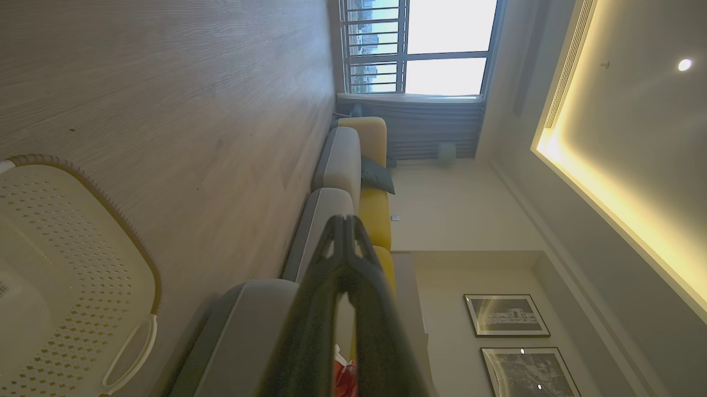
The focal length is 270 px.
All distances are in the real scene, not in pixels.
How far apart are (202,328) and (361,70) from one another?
4.06m

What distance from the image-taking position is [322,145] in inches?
106.89

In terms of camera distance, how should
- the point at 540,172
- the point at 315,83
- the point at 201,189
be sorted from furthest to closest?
1. the point at 540,172
2. the point at 315,83
3. the point at 201,189

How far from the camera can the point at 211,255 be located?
84.3 centimetres

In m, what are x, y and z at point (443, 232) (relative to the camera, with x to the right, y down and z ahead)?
(1.064, 0.487, 3.073)

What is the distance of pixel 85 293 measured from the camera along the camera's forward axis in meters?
0.41

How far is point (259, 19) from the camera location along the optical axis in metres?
1.24

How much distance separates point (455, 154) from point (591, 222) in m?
2.08

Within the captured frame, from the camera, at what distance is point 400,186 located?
3.79 metres

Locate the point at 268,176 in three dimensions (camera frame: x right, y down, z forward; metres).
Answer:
(-0.401, -0.067, 1.323)

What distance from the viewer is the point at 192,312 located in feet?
2.44

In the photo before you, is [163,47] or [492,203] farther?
[492,203]

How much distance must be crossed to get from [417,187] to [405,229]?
2.975ft

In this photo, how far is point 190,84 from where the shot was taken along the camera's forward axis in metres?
0.75

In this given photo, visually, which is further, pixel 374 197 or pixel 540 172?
pixel 540 172

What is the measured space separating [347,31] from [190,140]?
3648 mm

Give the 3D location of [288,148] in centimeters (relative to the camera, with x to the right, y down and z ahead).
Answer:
(-38.1, -25.4, 165.9)

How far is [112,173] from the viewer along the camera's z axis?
51.7 cm

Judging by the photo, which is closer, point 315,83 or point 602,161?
point 315,83

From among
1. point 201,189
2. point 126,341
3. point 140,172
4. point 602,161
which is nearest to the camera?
point 126,341

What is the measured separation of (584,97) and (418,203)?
7.467ft

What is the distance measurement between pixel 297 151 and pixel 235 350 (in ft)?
4.47

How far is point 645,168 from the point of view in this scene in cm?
229.1
